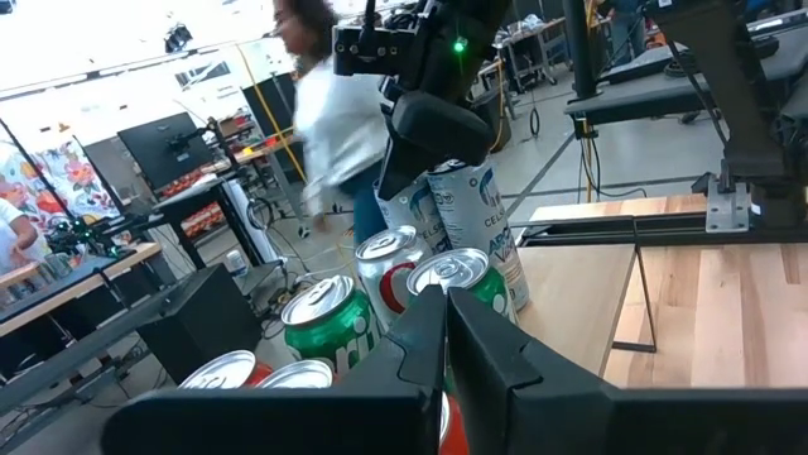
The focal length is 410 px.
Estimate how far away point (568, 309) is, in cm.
37.0
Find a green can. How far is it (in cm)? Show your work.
Pixel: (326, 316)
Edges: (295, 355), (367, 297)
Span in pixels = sqrt((367 - 295)**2 + (355 - 297)**2) = 92 px
True span ~ 6.2 cm
Depth = focal length * true span / span in pixels = 410 * 6.2 / 92 = 27.6 cm
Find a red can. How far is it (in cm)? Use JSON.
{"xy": [234, 370], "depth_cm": 24.5}
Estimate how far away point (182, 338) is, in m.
2.02
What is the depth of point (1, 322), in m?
1.91
